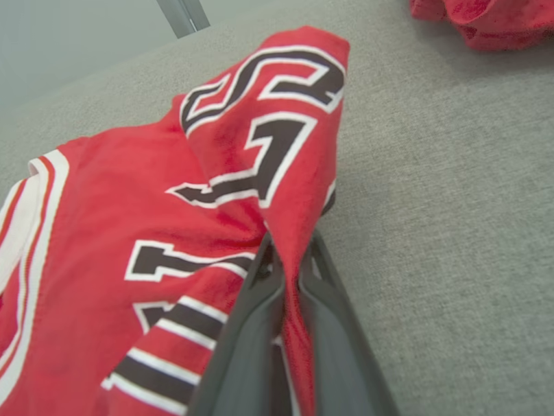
Question: Which is more close to camera, the spot at pixel column 532, row 153 or the spot at pixel column 471, row 86?
Answer: spot at pixel column 532, row 153

Question: Estimate how far the spot at pixel column 532, row 153 lies from the spot at pixel column 509, row 202 in the physical scene. Give it in centimeters. Leave out the unit.
Answer: 2.8

Question: How far is the spot at pixel column 437, row 335 from where the picture was taken? Give it in centimeters. Leave out the unit.
Answer: 11.3

Question: Quick check: how far is the spot at pixel column 471, row 86 from the spot at pixel column 436, row 195? Give it in centimeters. Leave out the unit.
Answer: 7.3

